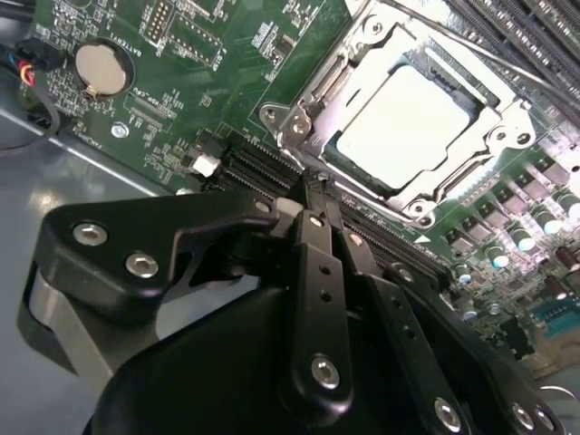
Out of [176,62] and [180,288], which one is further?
[176,62]

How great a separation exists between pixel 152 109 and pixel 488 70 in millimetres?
138

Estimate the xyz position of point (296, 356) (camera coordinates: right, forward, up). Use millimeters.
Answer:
(1, 63, -25)

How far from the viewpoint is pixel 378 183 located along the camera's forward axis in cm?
16.8

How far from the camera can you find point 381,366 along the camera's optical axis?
7.8 cm

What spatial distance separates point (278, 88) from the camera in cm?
14.8

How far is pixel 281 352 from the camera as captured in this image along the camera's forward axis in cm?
6.8

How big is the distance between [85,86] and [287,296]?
0.430 ft

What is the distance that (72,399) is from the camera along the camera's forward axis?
238mm

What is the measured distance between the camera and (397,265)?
121 millimetres

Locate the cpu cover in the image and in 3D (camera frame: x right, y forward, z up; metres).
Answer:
(316,85), at (0.011, 0.141, 0.051)

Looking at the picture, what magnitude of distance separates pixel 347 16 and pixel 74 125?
0.128 m

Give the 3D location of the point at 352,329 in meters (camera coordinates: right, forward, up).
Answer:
(0.016, 0.088, -0.028)

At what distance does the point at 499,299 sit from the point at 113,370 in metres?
0.218

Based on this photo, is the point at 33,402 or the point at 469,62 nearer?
the point at 469,62

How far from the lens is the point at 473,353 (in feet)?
0.299

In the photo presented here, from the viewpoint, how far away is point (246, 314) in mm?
76

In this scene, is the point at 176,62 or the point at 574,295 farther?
the point at 574,295
